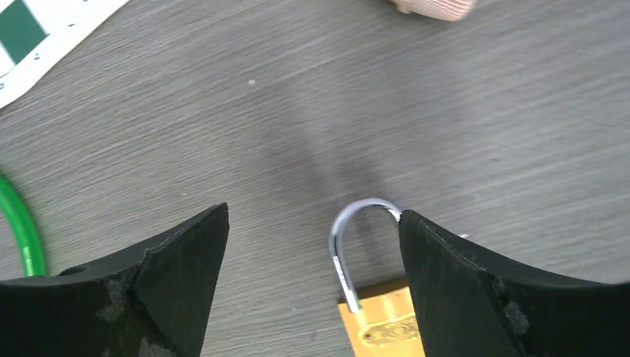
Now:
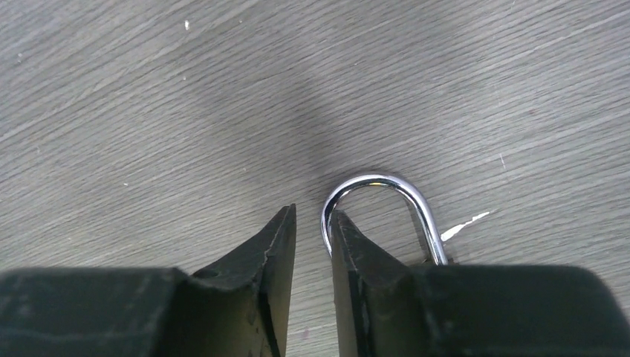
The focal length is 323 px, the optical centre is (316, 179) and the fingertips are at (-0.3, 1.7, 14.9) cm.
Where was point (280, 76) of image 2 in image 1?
[314, 122]
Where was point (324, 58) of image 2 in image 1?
[347, 111]
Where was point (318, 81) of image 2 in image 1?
[342, 127]
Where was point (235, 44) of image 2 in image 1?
[284, 97]
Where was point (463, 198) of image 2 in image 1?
[447, 222]
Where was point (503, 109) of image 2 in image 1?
[475, 156]
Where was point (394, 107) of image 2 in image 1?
[396, 149]
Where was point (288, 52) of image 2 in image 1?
[322, 105]
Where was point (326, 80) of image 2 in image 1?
[348, 127]
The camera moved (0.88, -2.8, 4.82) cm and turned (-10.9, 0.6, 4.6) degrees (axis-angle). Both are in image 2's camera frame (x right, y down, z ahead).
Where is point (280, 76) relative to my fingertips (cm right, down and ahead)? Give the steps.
Same point in image 1: (314, 122)
Lens distortion: small
Corrected for the turn = (314, 122) rotated by (10.9, -0.6, -4.6) degrees = (303, 56)
Disparity in x = 303 - 280 = 23 px
Pixels from centre = 303 - 316 = -13 px
Depth = (focal length * move right - pixels from centre * move ahead) / disparity = (323 * 0.88 - (-13) * 4.82) / 23 = (284.24 - (-62.66)) / 23 = 346.9 / 23 = 15.1 cm
Right of the camera = (x - centre x) * depth / focal length = (280 - 316) * 15.1 / 323 = -1.7 cm
Down from the camera = (y - centre y) * depth / focal length = (76 - 179) * 15.1 / 323 = -4.8 cm
From the fingertips = (right, down, depth) - fingertips = (-1.7, -4.8, 15.1) - (-0.3, 1.7, 14.9) = (-1.4, -6.5, 0.2) cm
Between the fingers? no
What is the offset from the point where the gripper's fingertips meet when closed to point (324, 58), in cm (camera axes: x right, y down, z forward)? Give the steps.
Same point in image 1: (347, 111)
Lens distortion: small
Corrected for the turn = (347, 111) rotated by (10.9, -0.6, -4.6) degrees = (337, 41)
Disparity in y = 41 - 58 = -17 px
Pixels from centre = 41 - 179 = -138 px
Depth = (focal length * move down - pixels from centre * move ahead) / disparity = (323 * (-2.8) - (-138) * 4.82) / (-17) = (-904.4 - (-665.16)) / (-17) = -239.24 / (-17) = 14.1 cm
Right of the camera = (x - centre x) * depth / focal length = (324 - 316) * 14.1 / 323 = 0.3 cm
Down from the camera = (y - centre y) * depth / focal length = (58 - 179) * 14.1 / 323 = -5.3 cm
From the fingertips = (right, down, depth) - fingertips = (0.3, -5.3, 14.1) - (-0.3, 1.7, 14.9) = (0.6, -7.0, -0.8) cm
Between the fingers? no
